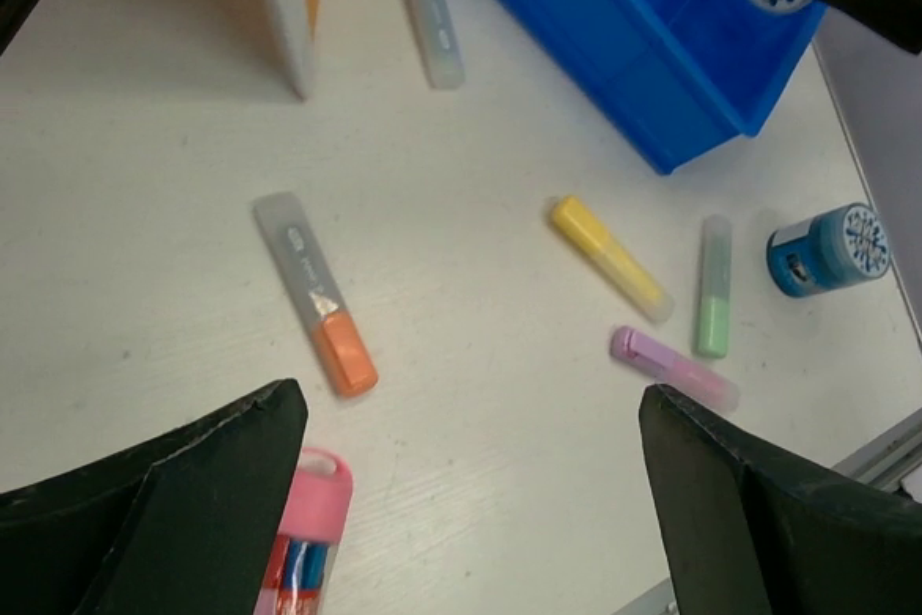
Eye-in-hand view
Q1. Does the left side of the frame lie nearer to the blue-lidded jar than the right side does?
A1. no

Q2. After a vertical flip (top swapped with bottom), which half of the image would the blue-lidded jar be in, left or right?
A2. right

